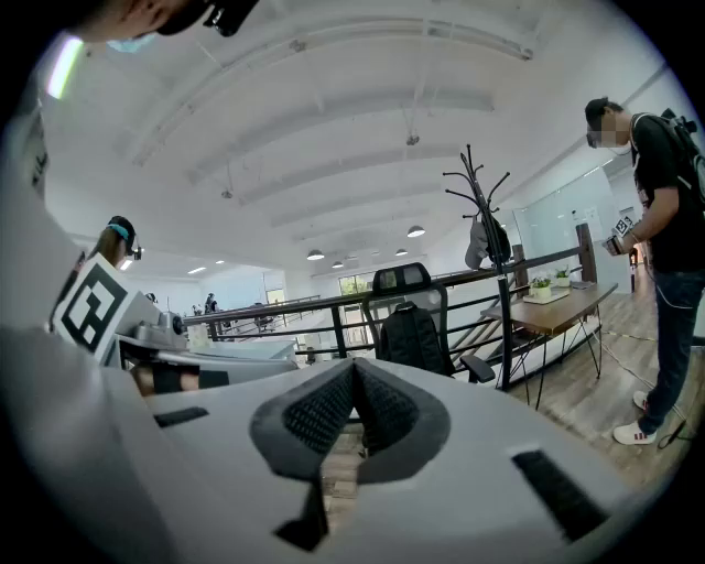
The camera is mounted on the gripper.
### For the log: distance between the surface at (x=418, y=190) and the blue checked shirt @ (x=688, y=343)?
I don't see a blue checked shirt.

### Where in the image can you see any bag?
(x=412, y=335)

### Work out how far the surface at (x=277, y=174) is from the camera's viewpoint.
Maybe 9.4 feet.

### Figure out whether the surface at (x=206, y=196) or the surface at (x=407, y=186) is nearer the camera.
Closer: the surface at (x=206, y=196)

